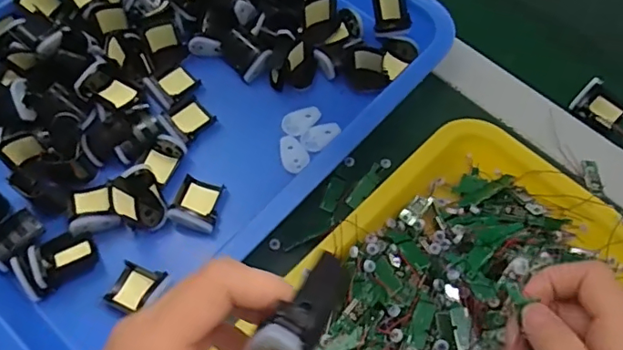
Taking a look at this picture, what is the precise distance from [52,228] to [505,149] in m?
0.356

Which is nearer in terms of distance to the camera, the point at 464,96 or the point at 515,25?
the point at 464,96

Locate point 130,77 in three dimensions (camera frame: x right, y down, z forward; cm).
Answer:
(-16.3, -8.8, 47.5)

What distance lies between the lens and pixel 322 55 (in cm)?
47.2

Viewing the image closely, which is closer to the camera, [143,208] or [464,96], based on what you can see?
[143,208]

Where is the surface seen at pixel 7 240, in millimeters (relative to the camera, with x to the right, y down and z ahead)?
(-221, 47, 383)

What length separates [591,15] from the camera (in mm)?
725

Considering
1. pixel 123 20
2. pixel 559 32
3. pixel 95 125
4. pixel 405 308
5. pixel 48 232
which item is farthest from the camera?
pixel 559 32

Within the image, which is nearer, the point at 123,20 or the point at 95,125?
the point at 95,125

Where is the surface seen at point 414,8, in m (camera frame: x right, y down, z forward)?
(0.094, -0.151, 0.477)

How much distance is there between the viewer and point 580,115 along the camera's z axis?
0.470 meters

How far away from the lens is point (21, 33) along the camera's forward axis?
476 millimetres

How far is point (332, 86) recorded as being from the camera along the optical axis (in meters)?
0.475

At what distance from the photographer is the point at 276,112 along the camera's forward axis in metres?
0.468

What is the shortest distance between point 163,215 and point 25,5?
0.237 meters

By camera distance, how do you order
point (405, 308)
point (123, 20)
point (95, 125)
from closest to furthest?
point (405, 308)
point (95, 125)
point (123, 20)

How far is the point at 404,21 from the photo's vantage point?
1.592 feet

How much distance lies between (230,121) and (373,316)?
0.706 feet

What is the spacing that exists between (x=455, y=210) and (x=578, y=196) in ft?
0.296

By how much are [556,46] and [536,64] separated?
0.034m

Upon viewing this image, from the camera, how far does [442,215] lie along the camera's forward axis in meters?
0.408

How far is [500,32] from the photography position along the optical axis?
764 mm

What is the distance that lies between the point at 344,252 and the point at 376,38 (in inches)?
8.87
